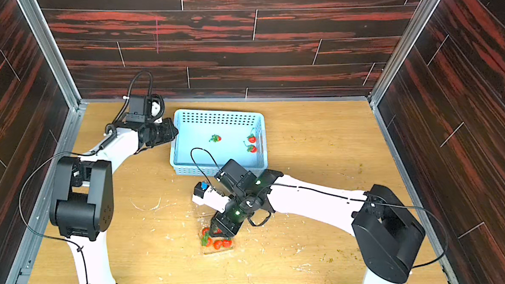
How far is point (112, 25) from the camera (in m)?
0.99
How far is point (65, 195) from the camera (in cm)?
53.8
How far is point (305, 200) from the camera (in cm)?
56.0
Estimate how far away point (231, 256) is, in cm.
85.7
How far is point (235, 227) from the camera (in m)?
0.75
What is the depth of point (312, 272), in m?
0.83
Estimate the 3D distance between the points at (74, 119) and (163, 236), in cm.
60.9
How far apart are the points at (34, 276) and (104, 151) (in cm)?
49.5
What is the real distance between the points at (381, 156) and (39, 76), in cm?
116.9
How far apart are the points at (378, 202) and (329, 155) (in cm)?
60.2
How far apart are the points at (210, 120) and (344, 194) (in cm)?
60.3
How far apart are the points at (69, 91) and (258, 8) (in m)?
0.77
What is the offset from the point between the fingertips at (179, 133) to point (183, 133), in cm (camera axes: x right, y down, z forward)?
0.5, 0.1, 8.1
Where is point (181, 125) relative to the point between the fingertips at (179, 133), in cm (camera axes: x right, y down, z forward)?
-0.1, -2.9, 8.6
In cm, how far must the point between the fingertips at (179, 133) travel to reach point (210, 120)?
13.2
